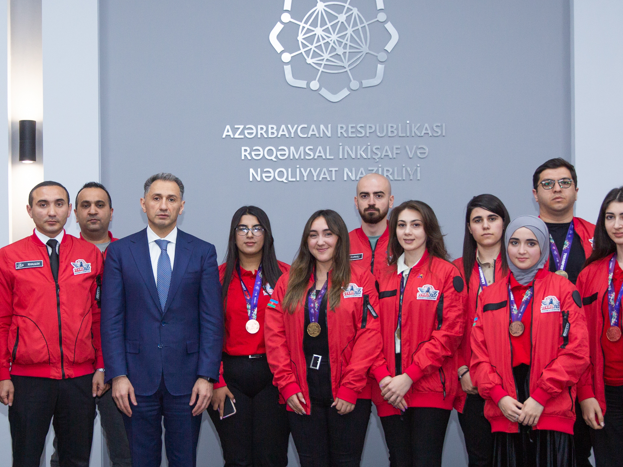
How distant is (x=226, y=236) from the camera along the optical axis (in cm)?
469

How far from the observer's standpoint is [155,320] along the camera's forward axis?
11.5ft

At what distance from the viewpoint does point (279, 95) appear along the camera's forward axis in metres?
4.81

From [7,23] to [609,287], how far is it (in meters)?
3.51

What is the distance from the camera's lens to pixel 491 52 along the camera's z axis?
16.2 ft

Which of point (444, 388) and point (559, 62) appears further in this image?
point (559, 62)

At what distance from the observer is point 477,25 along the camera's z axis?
493cm

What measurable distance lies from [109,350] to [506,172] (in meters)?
2.62

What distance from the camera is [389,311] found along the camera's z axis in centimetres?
344

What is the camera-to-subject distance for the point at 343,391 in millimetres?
3386

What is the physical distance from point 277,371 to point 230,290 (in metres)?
0.46

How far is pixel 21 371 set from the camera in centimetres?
340

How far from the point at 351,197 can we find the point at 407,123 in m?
0.55

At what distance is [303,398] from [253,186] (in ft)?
5.33

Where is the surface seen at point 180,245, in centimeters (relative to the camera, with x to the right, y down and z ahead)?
(-59, 6, 359)

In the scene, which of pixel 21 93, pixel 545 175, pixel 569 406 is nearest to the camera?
pixel 569 406

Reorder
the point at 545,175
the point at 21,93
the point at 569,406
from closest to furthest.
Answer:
the point at 569,406, the point at 545,175, the point at 21,93

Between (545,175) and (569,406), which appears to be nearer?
(569,406)

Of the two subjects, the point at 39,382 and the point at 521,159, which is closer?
the point at 39,382

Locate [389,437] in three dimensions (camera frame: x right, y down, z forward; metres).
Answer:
(0.33, 0.88, 3.44)

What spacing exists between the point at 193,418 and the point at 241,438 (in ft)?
0.81

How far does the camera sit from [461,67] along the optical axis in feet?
16.1

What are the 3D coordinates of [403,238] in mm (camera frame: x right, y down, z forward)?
(386, 27, 3480)
